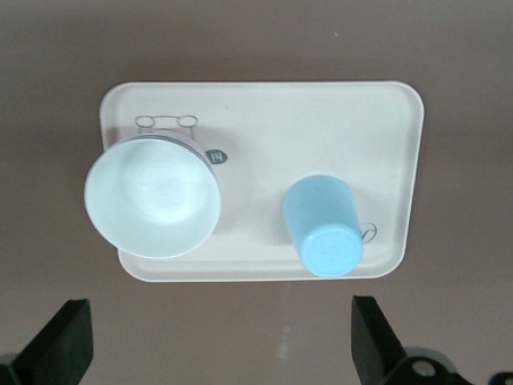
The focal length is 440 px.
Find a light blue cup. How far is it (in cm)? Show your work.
Pixel: (319, 211)
Endpoints: (310, 177), (335, 276)
Size in pixels = √((335 − 310)² + (276 − 177)²) = 102 px
Real size ≈ 9.8 cm
Depth = focal length × real size ÷ size in pixels = 440 × 9.8 ÷ 102 = 42.3 cm
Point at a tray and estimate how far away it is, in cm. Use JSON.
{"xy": [268, 134], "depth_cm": 42.9}
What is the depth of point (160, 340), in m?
0.52
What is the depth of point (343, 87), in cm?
41.4
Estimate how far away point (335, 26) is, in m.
0.40
